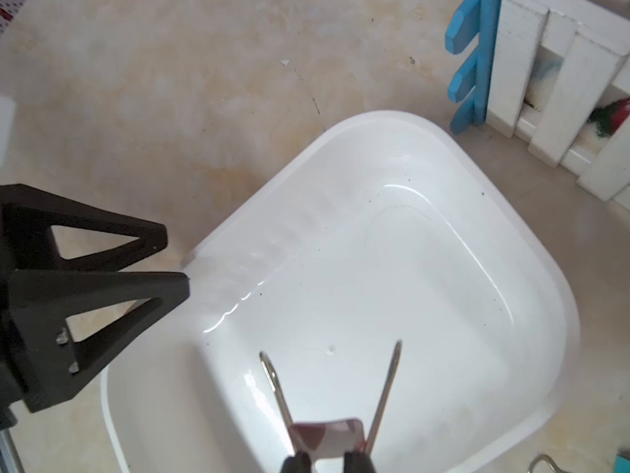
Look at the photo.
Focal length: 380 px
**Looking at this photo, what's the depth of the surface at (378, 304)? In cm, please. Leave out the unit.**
24.3

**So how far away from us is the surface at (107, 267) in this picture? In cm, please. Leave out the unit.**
24.0

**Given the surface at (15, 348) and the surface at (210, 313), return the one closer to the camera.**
surface at (15, 348)

